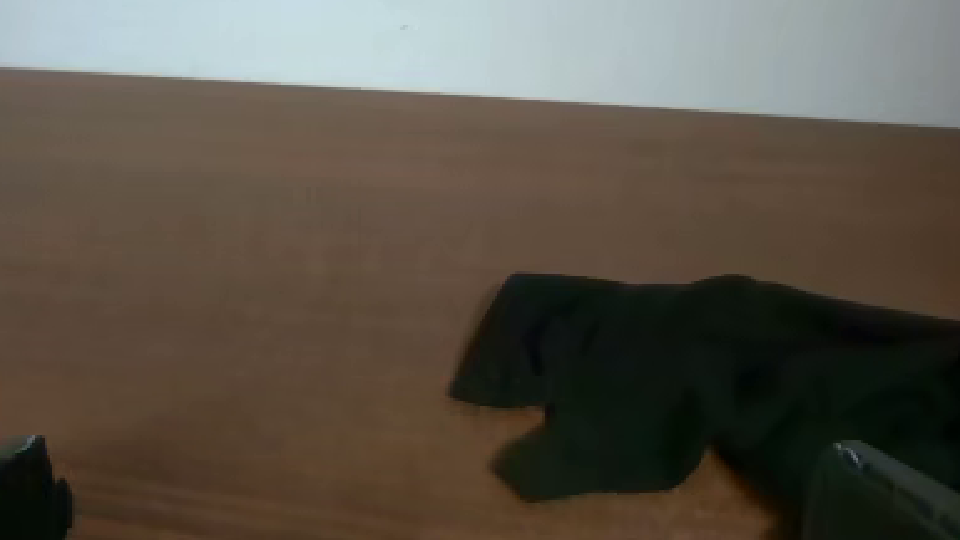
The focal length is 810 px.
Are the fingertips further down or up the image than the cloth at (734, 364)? down
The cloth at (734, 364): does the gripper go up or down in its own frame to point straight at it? down
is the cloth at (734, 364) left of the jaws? no
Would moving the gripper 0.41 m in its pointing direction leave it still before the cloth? no
